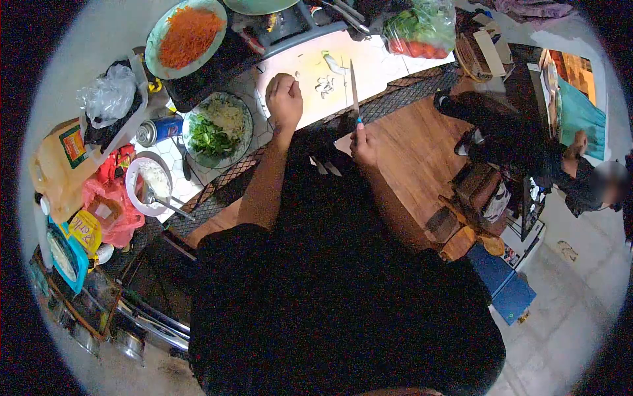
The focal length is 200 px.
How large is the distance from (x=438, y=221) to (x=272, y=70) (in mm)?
2134

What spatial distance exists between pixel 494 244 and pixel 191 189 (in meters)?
2.766

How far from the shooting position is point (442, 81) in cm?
132.1

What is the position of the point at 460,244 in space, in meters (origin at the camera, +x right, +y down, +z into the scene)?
(1.316, 0.450, 1.710)

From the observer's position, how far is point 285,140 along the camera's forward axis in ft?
1.443

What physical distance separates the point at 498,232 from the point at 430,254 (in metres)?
1.059

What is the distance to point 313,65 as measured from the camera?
1.528ft

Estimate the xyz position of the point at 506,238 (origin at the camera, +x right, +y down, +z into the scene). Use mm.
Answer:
(2236, 489, 1801)

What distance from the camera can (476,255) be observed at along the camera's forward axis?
1.798 metres

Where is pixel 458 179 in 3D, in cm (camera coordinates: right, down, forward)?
(134.9, -21.1, 181.9)

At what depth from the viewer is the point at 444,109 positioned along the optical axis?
4.852 ft

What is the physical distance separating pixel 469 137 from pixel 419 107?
2.139 feet

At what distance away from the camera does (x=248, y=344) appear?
54.3 cm

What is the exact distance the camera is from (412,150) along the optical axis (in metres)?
1.663

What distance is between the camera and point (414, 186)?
181.2 centimetres

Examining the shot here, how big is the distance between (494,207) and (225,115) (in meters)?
2.221

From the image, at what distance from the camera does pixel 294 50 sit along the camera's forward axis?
43.1cm
